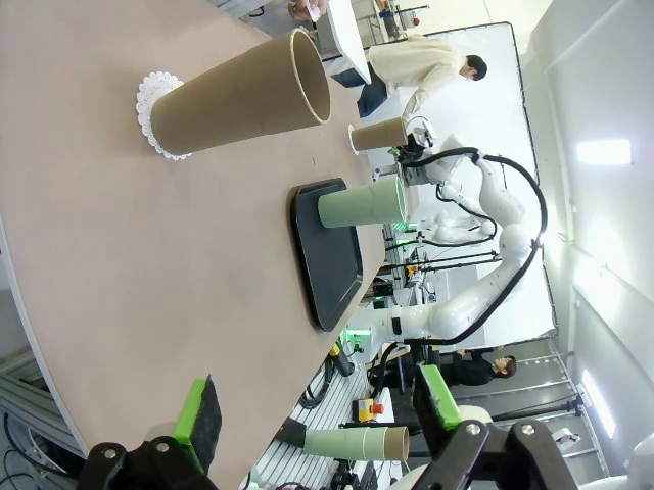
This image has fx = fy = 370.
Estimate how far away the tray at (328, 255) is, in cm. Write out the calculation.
Actual size: about 26.6 cm
Edges: (313, 184), (343, 315)
Size in pixels = sqrt((343 - 313)^2 + (315 - 184)^2) = 134 px
Distance from the camera = focal length * actual size / size in pixels = 370 * 26.6 / 134 = 73.4 cm
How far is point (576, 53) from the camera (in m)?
2.554
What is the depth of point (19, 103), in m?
0.182
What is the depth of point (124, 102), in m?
0.284
